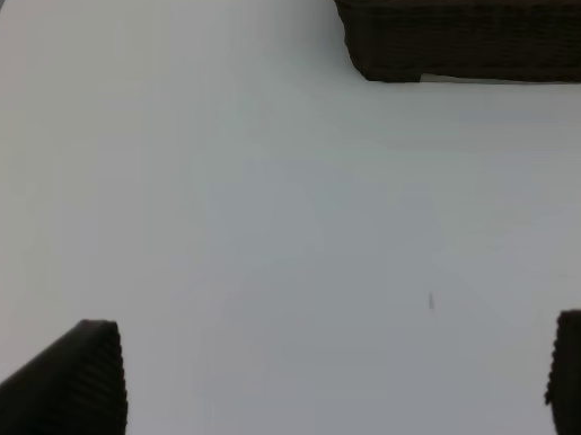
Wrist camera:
Tell me which way, left or right, the TCP should go for the dark basket at [574, 32].
Answer:
right
How much farther forward along the gripper's pointing direction is the dark basket at [574, 32] than the fingertips? Answer in millimetres. No need to be exact. Digits only.
Answer:
381
